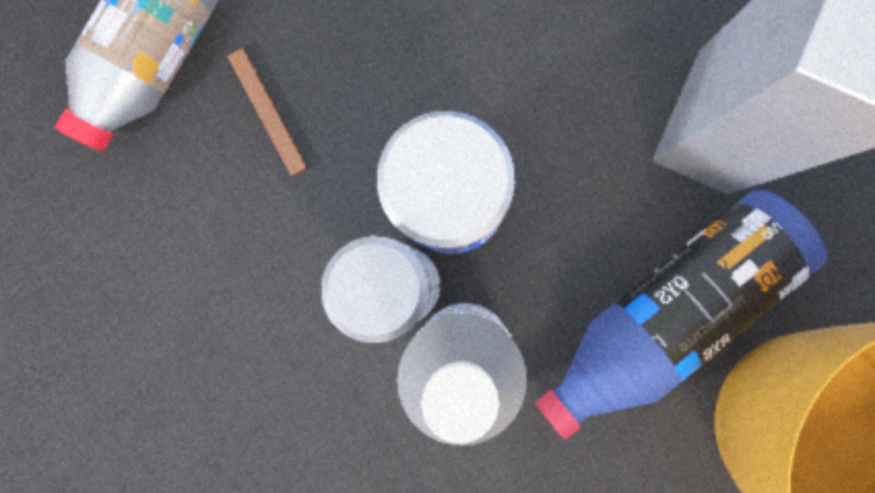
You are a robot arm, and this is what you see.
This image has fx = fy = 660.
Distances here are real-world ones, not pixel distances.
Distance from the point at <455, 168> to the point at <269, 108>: 17.6 cm
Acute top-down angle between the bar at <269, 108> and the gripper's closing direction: 64°
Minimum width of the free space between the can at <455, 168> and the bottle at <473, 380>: 3.5 cm
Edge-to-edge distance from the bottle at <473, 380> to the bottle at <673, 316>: 2.4 cm
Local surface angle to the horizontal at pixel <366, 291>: 0°
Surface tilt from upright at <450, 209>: 90°
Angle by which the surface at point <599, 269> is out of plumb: 90°
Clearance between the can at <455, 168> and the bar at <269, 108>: 6.5 cm
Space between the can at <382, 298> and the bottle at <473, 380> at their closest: 0.4 cm
